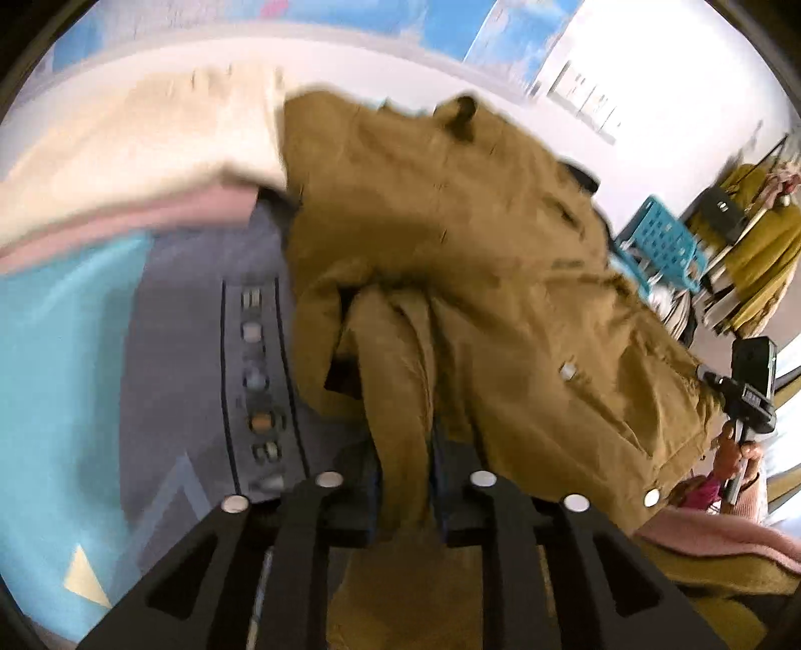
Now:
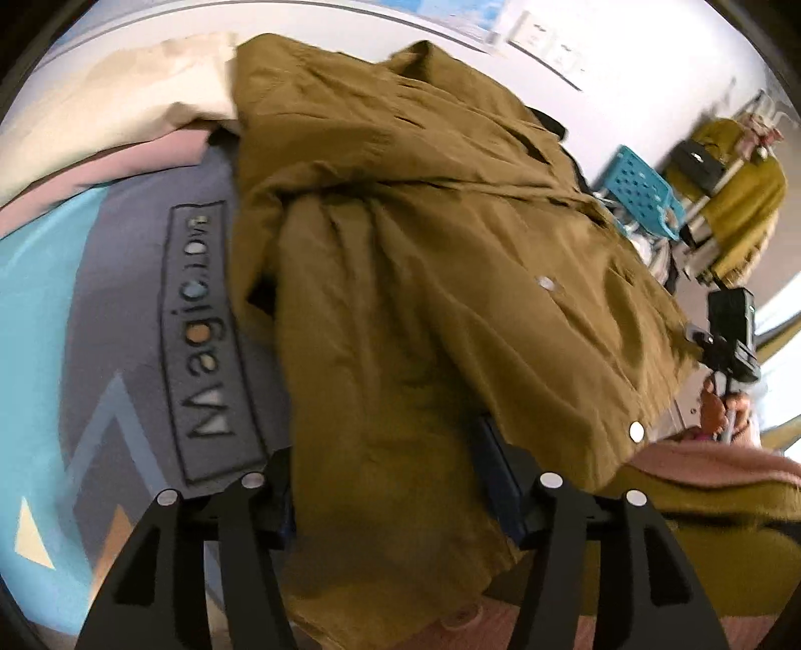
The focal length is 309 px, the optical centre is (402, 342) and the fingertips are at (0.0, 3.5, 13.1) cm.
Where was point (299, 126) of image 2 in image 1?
[354, 212]
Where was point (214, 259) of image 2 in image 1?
[271, 343]
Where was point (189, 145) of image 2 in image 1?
[238, 205]
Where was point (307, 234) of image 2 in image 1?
[373, 330]
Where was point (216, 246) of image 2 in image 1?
[273, 328]
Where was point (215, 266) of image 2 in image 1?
[273, 351]
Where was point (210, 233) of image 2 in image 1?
[265, 313]
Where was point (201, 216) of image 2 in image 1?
[255, 291]
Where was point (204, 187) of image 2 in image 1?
[255, 258]
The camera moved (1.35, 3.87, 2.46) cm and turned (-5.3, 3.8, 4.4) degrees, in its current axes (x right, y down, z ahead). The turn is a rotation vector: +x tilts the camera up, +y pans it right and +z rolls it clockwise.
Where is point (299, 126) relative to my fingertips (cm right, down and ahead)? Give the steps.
In image 1: (354, 212)
Lens distortion: too large to triangulate
Depth by eye ≈ 14.4 cm
Right of the camera ≈ -6.2 cm
Down from the camera ≈ -13.0 cm
From the fingertips = (right, down, depth) - fingertips = (-6.2, -13.0, 14.4) - (0.0, 3.5, 13.1) = (-6.2, -16.5, 1.3) cm
Is that point where the fingertips would close? no
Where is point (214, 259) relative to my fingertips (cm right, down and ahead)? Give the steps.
In image 1: (271, 343)
Lens distortion: too large to triangulate
Depth by eye ≈ 14.4 cm
Right of the camera ≈ -10.5 cm
Down from the camera ≈ -4.6 cm
From the fingertips = (right, down, depth) - fingertips = (-10.5, -4.6, 14.4) - (0.0, 3.5, 13.1) = (-10.5, -8.1, 1.3) cm
Is that point where the fingertips would close? no
